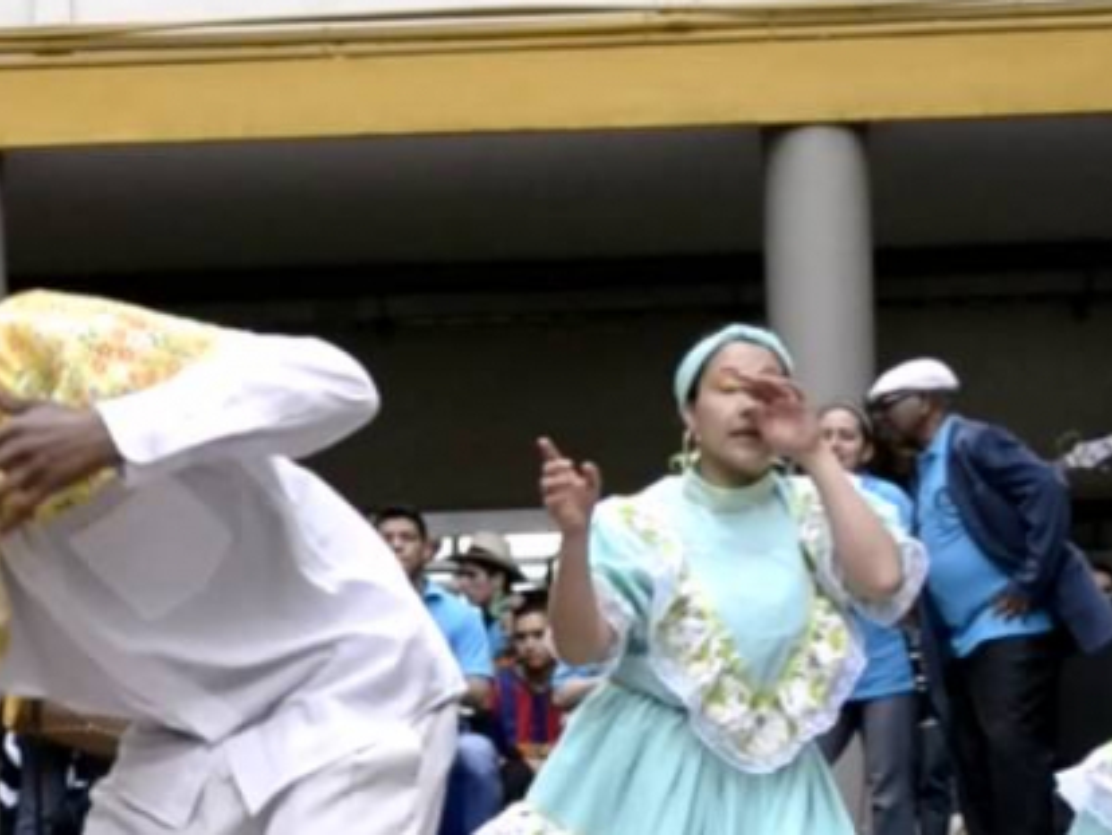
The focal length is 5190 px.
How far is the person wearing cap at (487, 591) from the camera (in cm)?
1706.2
